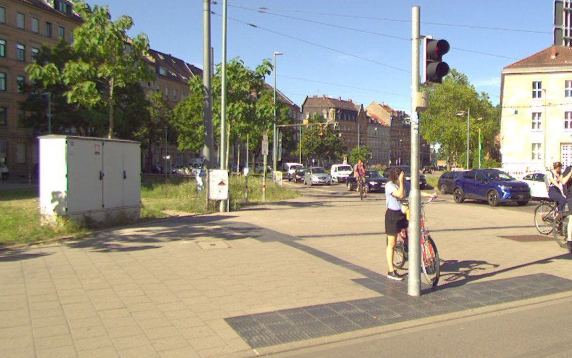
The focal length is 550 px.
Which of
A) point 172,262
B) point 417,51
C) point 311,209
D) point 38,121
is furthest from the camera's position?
point 38,121

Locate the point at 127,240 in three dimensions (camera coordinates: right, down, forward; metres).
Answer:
(-2.83, 1.07, 10.29)

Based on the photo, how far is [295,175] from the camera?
187 feet

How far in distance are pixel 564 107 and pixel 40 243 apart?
6282 cm

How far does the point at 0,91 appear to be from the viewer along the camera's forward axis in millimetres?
60372

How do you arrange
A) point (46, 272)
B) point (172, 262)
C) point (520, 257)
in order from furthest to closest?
point (520, 257), point (172, 262), point (46, 272)

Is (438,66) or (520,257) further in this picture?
(520,257)

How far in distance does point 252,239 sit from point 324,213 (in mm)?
5991

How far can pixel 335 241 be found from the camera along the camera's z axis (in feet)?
33.6

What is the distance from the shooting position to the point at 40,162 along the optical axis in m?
11.6

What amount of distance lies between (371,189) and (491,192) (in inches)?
490

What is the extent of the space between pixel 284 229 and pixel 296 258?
3.56m

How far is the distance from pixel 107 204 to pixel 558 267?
9.40 m

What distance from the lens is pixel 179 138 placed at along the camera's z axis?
7075cm

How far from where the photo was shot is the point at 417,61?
6.63 metres

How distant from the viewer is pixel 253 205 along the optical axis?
1856 centimetres

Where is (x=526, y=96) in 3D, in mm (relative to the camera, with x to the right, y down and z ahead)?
(28255, -9374, 61998)

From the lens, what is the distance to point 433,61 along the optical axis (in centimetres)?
663

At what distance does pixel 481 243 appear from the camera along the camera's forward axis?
1053 cm

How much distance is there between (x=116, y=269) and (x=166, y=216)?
6.85 m

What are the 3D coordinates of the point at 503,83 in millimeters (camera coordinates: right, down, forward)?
(30283, -12669, 73568)

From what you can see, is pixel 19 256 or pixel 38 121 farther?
pixel 38 121

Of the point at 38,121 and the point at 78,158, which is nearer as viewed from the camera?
the point at 78,158
